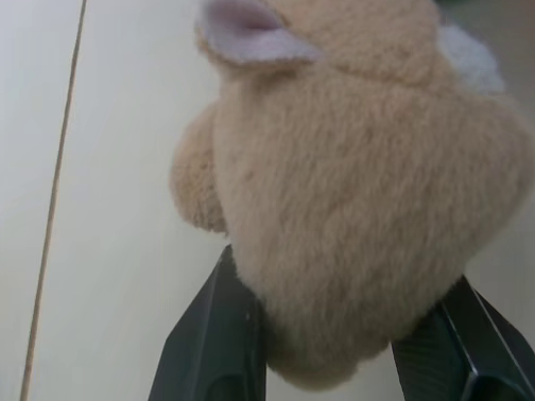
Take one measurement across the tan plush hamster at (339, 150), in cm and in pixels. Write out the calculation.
Actual span ≈ 6.0 cm
Edge pixels: (207, 231), (492, 58)
Span in the image = √((492 - 207)² + (231 - 58)²) = 333 px
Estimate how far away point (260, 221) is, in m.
0.064
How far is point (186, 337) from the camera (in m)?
0.063
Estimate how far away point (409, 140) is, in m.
0.060
